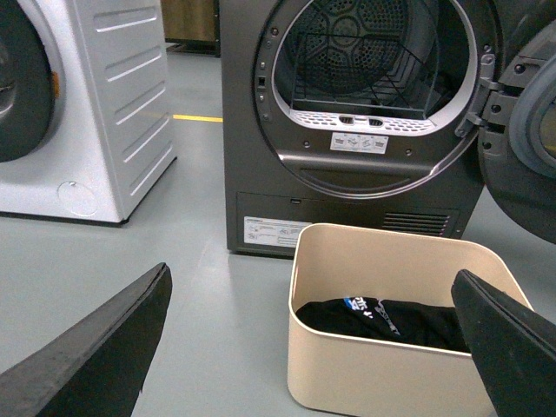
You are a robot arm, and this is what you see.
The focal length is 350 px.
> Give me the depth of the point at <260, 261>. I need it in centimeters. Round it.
91 cm.
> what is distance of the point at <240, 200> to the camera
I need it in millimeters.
824 mm.
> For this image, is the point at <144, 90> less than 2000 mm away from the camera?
Yep.
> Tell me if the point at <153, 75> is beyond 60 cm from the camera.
Yep.
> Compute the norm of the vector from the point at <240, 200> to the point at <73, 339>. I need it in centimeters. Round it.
76 cm.
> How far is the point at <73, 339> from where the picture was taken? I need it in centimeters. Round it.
7 cm.
